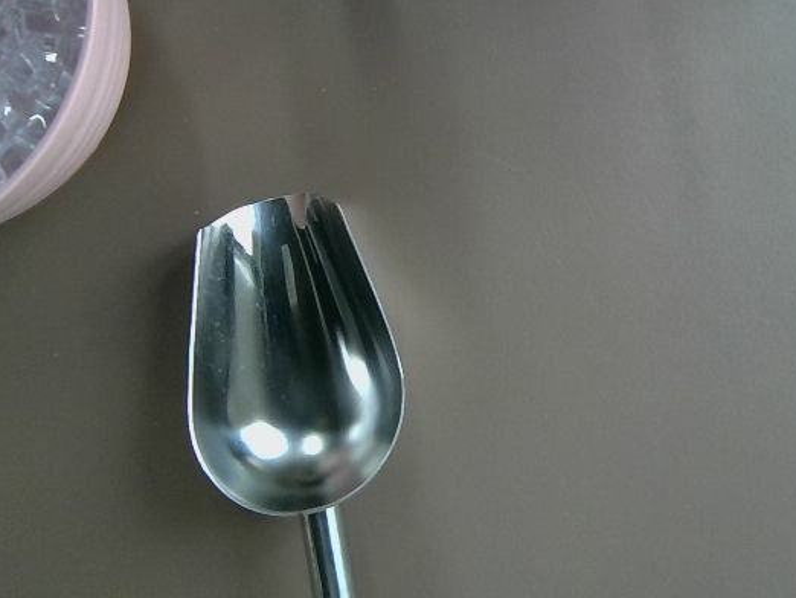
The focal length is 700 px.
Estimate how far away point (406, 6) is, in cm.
36.1
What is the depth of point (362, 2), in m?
0.36
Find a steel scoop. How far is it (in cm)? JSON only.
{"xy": [292, 368], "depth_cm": 33.6}
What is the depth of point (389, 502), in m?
0.35
